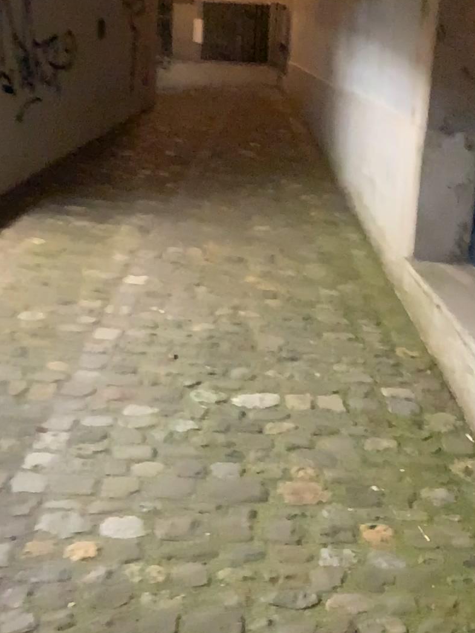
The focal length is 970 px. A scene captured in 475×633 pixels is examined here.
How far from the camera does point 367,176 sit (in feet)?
13.9

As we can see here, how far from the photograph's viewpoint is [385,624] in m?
1.90

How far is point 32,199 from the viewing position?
4585mm

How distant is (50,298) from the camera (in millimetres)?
3362

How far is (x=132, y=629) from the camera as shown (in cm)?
187

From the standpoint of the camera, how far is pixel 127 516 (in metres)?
2.20

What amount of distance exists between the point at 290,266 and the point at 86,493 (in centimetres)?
172

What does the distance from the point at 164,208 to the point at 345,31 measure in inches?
53.9

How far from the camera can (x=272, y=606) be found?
6.36 ft

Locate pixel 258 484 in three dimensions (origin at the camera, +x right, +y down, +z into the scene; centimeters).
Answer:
(5, 40, 234)

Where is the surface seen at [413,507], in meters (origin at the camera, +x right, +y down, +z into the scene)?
(0.40, 0.43, 2.27)

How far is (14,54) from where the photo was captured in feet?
15.1

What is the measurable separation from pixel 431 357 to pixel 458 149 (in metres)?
0.77

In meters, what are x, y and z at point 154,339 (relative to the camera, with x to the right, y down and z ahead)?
(-0.26, 0.07, 3.09)

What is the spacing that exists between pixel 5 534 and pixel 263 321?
1.36 m

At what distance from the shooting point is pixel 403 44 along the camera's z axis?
359 cm
